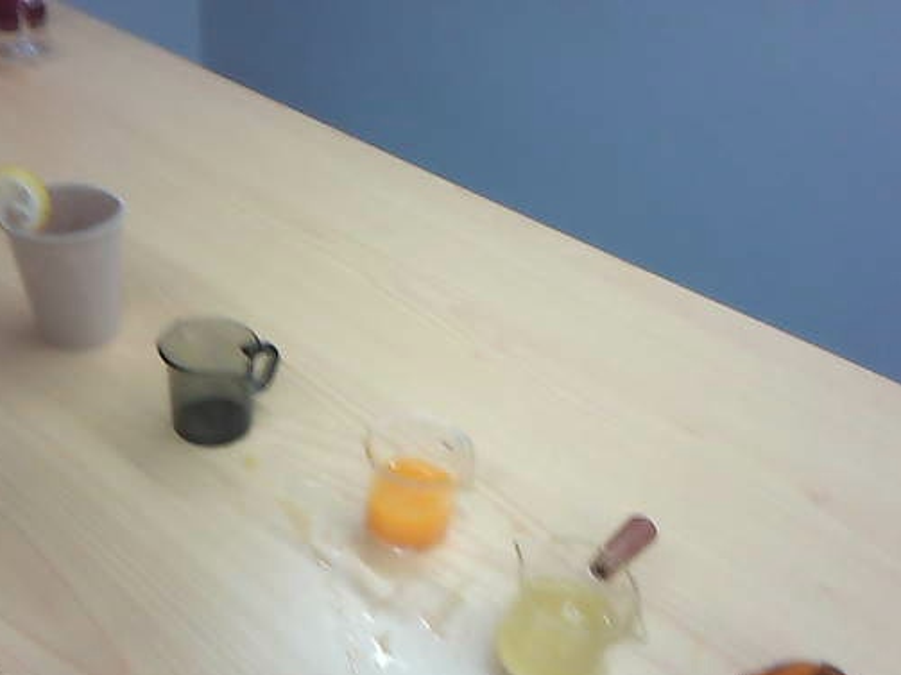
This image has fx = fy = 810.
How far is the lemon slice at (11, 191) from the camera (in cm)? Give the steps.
Actual size: about 3.9 cm
Edges: (11, 167), (11, 228)
Apparent size = 228 - 167 = 61 px
Distance = focal length * actual size / apparent size = 810 * 3.9 / 61 = 51.8 cm
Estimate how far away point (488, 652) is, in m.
0.425
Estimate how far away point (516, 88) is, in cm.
137.5
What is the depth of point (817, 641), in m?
0.460
